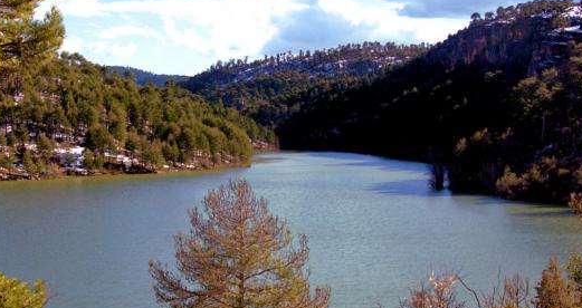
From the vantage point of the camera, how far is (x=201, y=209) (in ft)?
146

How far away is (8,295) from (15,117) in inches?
3142

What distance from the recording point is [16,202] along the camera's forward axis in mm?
50775

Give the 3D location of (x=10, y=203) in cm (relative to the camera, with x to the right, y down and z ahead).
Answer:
(-2276, 404, 5002)

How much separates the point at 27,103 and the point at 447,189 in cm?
5404

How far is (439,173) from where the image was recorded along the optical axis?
5929 centimetres

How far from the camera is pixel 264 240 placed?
16.0 meters

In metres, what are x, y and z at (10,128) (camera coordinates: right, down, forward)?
(-35.41, -3.17, 77.85)

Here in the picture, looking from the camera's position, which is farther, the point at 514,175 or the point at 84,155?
the point at 84,155

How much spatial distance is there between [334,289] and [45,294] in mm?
17778

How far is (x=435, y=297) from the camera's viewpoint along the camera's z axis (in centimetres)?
697

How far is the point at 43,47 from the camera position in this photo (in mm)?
6998

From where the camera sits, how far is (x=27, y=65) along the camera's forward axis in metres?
7.21

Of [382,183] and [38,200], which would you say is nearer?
[38,200]

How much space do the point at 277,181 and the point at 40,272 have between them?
135 feet

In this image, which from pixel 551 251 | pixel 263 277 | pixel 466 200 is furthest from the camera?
pixel 466 200

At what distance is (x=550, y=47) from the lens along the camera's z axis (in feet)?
262

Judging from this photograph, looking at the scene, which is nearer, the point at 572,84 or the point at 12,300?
the point at 12,300

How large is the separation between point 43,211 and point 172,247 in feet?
62.5

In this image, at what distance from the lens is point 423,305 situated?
6841mm

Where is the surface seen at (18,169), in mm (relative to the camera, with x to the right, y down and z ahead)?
(-32215, 1783, 72847)

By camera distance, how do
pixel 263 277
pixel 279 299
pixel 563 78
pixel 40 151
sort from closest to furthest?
1. pixel 279 299
2. pixel 263 277
3. pixel 563 78
4. pixel 40 151

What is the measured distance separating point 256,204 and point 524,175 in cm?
4051
